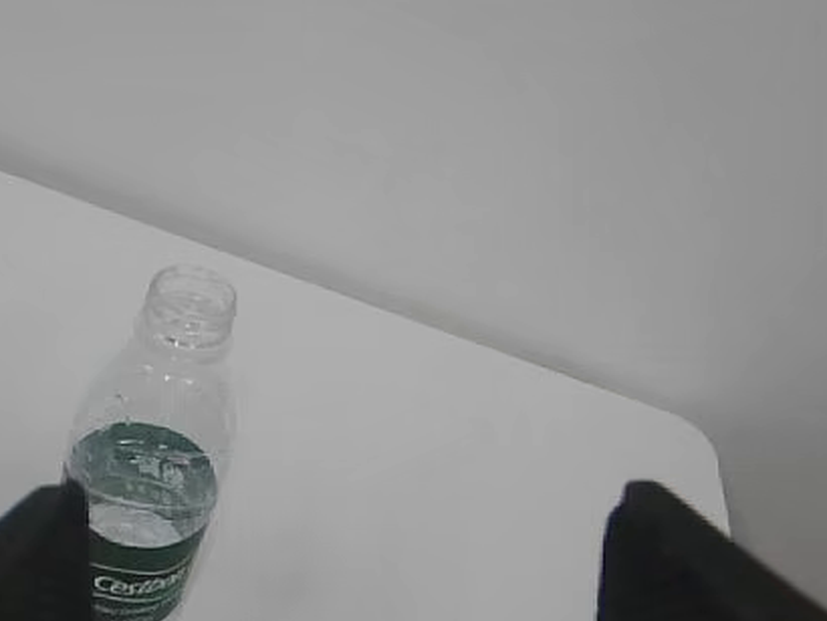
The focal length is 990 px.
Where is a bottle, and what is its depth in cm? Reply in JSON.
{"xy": [152, 438], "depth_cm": 34.1}
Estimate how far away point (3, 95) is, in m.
0.64
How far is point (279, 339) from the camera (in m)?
0.59
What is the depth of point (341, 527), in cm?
49.7
